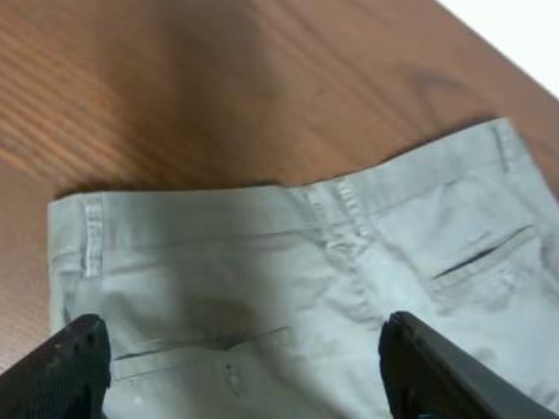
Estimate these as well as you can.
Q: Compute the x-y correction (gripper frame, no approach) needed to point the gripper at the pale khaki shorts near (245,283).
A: 1mm left, then 155mm down.
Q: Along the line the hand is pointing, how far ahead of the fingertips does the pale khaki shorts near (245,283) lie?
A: 204mm.
